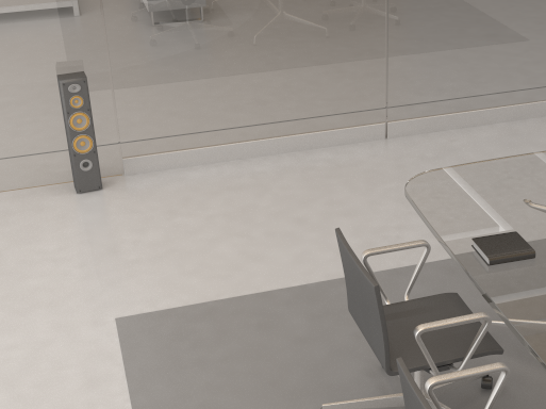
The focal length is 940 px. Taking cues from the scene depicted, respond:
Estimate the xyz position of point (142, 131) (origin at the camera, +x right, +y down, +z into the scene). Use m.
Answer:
(-0.79, -0.44, 5.77)

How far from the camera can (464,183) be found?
154 inches

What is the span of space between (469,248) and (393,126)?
280 centimetres

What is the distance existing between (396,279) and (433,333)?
1150 mm

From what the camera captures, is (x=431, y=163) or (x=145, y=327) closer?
(x=145, y=327)

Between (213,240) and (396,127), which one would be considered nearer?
(213,240)

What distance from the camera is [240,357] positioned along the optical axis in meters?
4.13

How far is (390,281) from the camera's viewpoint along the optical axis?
4.62 metres

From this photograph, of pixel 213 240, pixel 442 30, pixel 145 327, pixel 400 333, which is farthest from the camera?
pixel 442 30

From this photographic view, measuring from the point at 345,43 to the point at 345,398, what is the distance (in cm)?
268

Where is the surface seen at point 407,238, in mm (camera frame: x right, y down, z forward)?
(716, 179, 5005)

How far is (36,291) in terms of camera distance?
15.5ft

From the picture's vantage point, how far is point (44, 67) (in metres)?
5.47

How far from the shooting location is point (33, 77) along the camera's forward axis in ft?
18.0

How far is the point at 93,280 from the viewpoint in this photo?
4773 millimetres

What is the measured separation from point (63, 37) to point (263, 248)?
1692 mm

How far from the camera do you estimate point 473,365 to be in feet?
13.1

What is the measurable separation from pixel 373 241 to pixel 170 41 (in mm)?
1709

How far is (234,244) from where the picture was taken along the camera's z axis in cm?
503

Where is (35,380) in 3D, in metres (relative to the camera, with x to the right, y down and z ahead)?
(-1.00, 0.75, 4.07)

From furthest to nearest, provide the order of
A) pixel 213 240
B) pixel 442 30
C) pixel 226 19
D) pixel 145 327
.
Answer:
pixel 442 30 → pixel 226 19 → pixel 213 240 → pixel 145 327

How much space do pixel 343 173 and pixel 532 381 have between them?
220 centimetres

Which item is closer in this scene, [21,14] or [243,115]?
[21,14]
